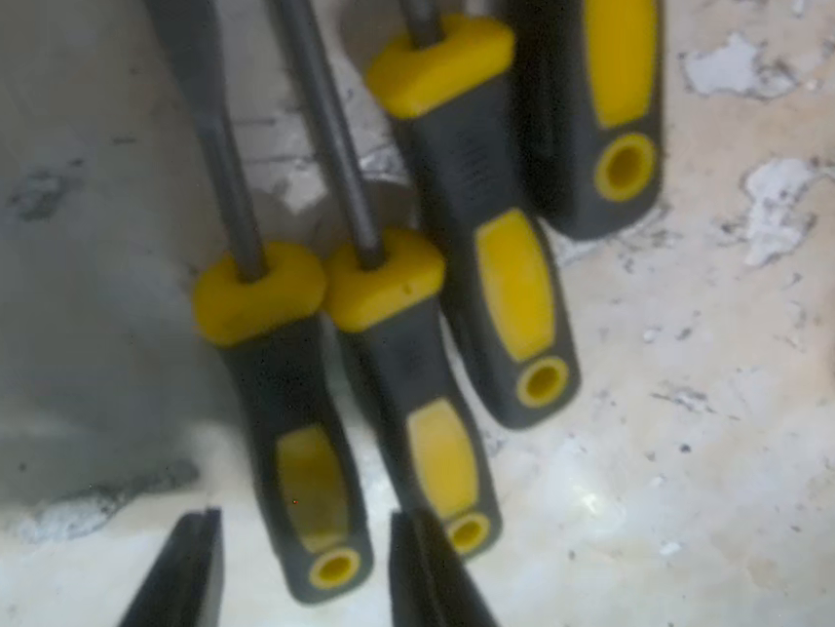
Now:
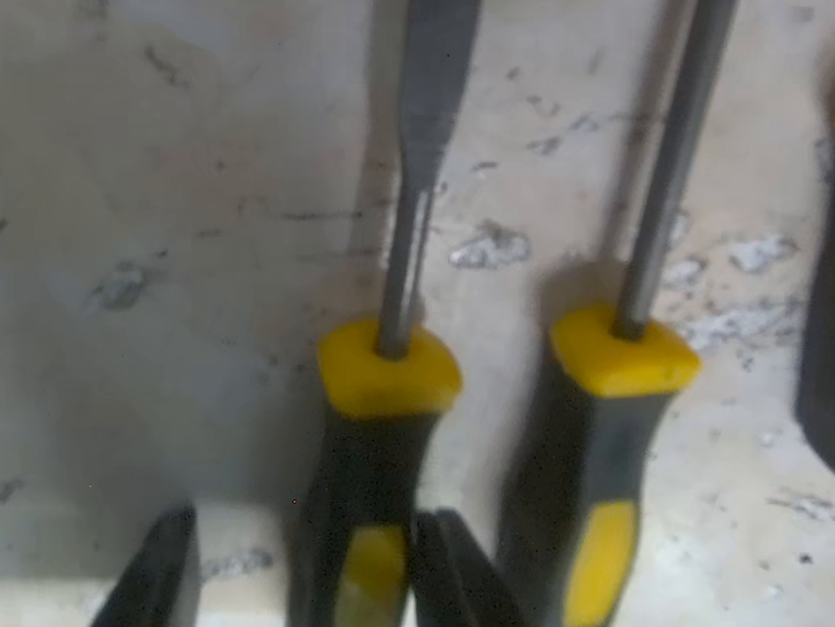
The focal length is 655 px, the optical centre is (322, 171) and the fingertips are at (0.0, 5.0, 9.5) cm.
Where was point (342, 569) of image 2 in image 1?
[279, 473]
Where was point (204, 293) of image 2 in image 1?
[122, 202]
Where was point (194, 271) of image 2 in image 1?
[111, 179]
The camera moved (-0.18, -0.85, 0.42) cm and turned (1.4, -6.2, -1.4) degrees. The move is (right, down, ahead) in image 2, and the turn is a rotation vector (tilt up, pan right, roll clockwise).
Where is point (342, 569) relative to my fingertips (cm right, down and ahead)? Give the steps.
In image 1: (279, 473)
Lens distortion: small
Without the rotation = (279, 473) rotated by (-1.4, 6.2, 1.4) degrees = (342, 492)
Disparity in y = 492 - 569 = -77 px
Pixels from centre = 492 - 171 = 321 px
Depth = (focal length * move down - pixels from centre * move ahead) / disparity = (655 * (-0.85) - 321 * 0.42) / (-77) = (-556.75 - 134.82) / (-77) = -691.57 / (-77) = 9.0 cm
Right of the camera ≈ 0.3 cm
Down from the camera ≈ 5.1 cm
Offset = (right, down, depth) - fingertips = (0.3, 5.1, 9.0) - (0.0, 5.0, 9.5) = (0.3, 0.1, -0.5) cm
Between the fingers? yes
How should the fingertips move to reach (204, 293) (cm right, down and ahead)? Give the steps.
In image 1: (122, 202)
Lens distortion: small
Without the rotation = (122, 202) rotated by (-1.4, 6.2, 1.4) degrees = (196, 213)
Disparity in y = 213 - 293 = -80 px
Pixels from centre = 213 - 171 = 42 px
Depth = (focal length * move down - pixels from centre * move ahead) / disparity = (655 * (-0.85) - 42 * 0.42) / (-80) = (-556.75 - 17.64) / (-80) = -574.39 / (-80) = 7.2 cm
Right of the camera = (x - centre x) * depth / focal length = (204 - 322) * 7.2 / 655 = -1.3 cm
Down from the camera = (y - centre y) * depth / focal length = (293 - 171) * 7.2 / 655 = 1.3 cm
Offset = (right, down, depth) - fingertips = (-1.3, 1.3, 7.2) - (0.0, 5.0, 9.5) = (-1.3, -3.7, -2.3) cm
Between the fingers? no
